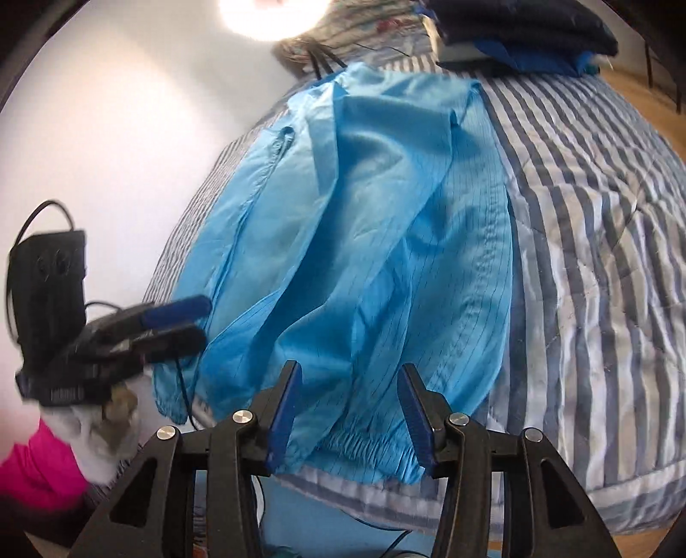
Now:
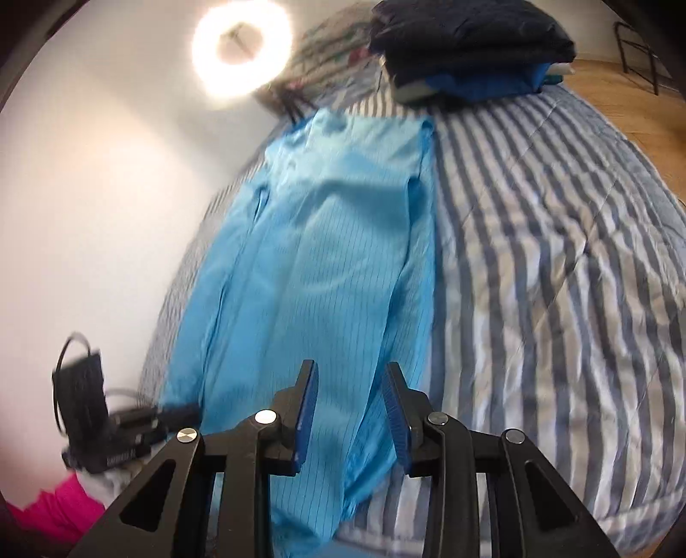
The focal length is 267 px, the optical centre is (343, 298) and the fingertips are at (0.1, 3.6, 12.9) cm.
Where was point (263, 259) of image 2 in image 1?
[290, 191]
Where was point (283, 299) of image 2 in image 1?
[307, 234]
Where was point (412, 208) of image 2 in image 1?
[465, 148]
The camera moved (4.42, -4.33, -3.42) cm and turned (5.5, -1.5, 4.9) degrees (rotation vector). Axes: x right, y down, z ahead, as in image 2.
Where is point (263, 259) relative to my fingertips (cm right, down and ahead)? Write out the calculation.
In image 1: (290, 191)
Lens distortion: too large to triangulate
Depth: about 33.7 cm
Right of the camera: about -10.5 cm
Down from the camera: about -5.1 cm
Offset = (right, down, depth) - fingertips = (-10.5, -5.1, 33.7) - (0.1, 3.6, 12.9) = (-10.6, -8.7, 20.8) cm
Would the fingertips close on that exact spot? no
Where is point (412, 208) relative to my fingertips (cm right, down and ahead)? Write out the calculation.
In image 1: (465, 148)
Lens distortion: too large to triangulate
Depth: about 23.7 cm
Right of the camera: about 6.6 cm
Down from the camera: about -8.5 cm
Offset = (right, down, depth) - fingertips = (6.6, -8.5, 23.7) - (0.1, 3.6, 12.9) = (6.5, -12.1, 10.8) cm
Would the fingertips close on that exact spot? no
